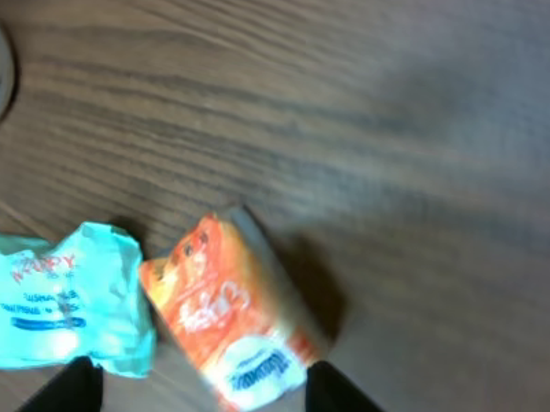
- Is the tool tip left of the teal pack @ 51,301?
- No
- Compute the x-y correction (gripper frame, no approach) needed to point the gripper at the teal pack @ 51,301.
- 0.076 meters left, 0.050 meters down
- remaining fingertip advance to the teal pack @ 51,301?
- 0.100 meters
